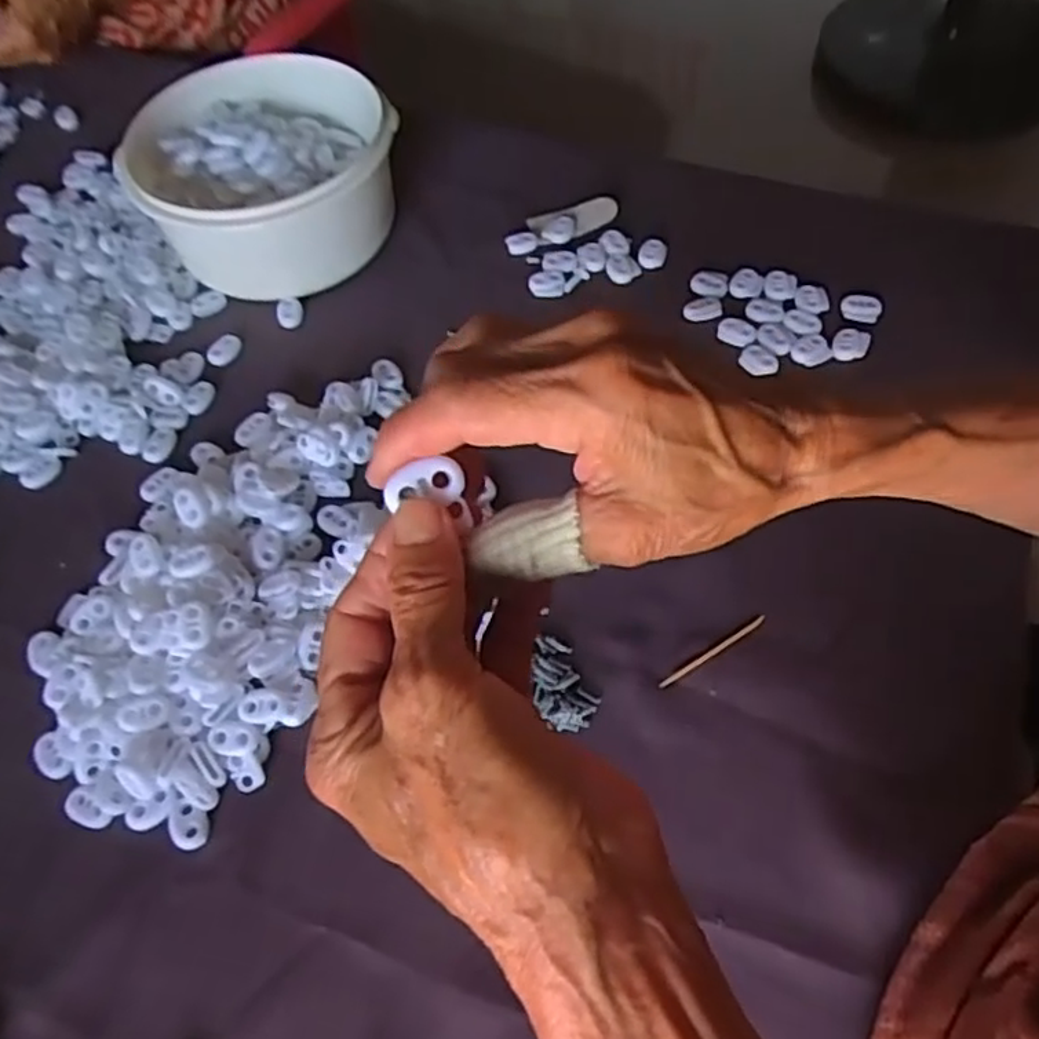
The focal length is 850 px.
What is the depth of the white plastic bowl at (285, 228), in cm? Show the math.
Edges: (115, 173), (392, 173)
Physical span ≈ 17.6 cm
Span in pixels = 392 - 115 = 277 px
Distance from the camera = focal length * physical span / span in pixels = 850 * 17.6 / 277 = 54.0 cm
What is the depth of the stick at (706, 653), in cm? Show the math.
Edges: (658, 688), (764, 617)
Physical span ≈ 6.0 cm
Span in pixels = sqrt((764 - 658)^2 + (688 - 617)^2) = 128 px
Distance from the camera = focal length * physical span / span in pixels = 850 * 6.0 / 128 = 39.8 cm
